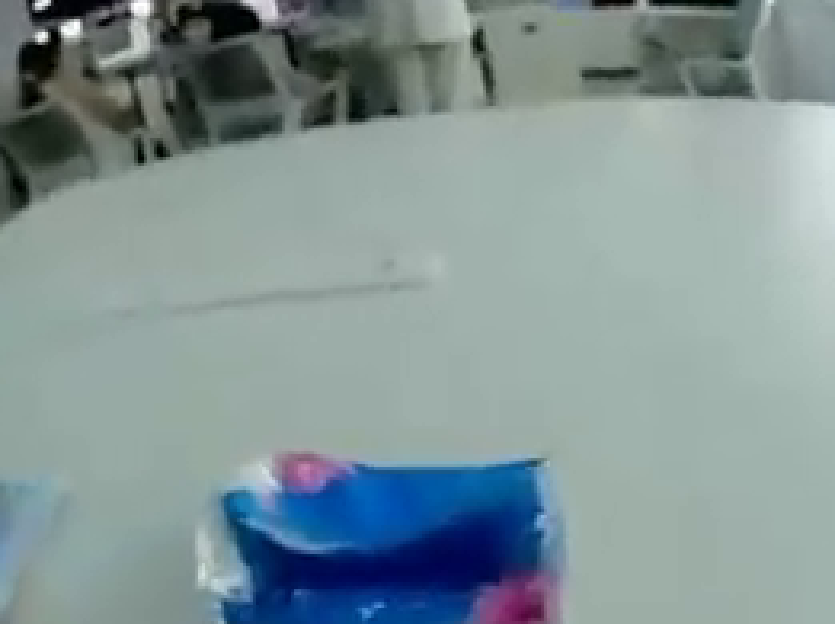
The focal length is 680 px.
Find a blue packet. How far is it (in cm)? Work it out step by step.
Position in the image: (417, 574)
Edges: (199, 563), (560, 574)
Size in the image = sqrt((560 - 199)^2 + (574 - 563)^2) = 361 px
Real size: about 13.7 cm
Distance = focal length * real size / size in the image = 680 * 13.7 / 361 = 25.8 cm
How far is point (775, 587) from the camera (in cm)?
21.0
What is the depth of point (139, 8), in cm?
298.3
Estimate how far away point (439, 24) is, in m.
2.262
